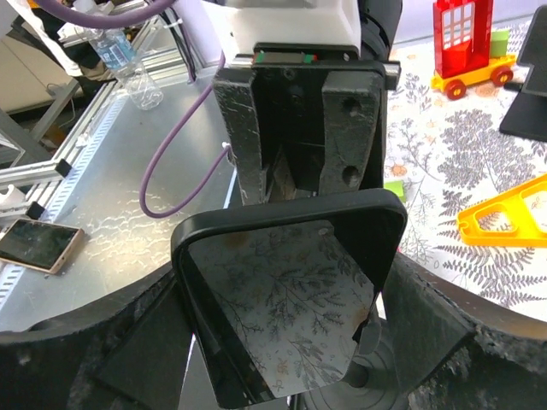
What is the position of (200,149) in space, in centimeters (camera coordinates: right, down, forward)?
(-12.6, -9.5, 64.9)

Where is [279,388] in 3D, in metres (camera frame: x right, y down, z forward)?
(0.003, 0.072, 0.145)

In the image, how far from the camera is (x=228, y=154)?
0.605 metres

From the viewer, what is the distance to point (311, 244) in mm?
110

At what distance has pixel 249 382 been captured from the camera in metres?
0.141

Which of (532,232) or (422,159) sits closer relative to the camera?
(532,232)

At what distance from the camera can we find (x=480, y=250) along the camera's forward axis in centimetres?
37.3

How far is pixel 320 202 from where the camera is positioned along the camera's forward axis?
10.6 centimetres

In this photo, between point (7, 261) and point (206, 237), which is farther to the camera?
point (7, 261)

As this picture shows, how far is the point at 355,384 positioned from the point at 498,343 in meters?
0.306

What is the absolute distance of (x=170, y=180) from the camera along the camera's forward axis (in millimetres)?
623

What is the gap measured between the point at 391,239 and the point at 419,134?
43.6 centimetres

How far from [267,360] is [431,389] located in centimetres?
6.2

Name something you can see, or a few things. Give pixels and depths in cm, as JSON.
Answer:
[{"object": "phone", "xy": [282, 291], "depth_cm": 11.9}, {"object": "yellow triangle", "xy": [537, 211], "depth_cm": 37.7}]

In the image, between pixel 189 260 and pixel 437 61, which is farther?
pixel 437 61

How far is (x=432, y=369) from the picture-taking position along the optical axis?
0.090 metres

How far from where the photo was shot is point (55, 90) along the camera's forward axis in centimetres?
286.4

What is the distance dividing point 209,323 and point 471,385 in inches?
3.13
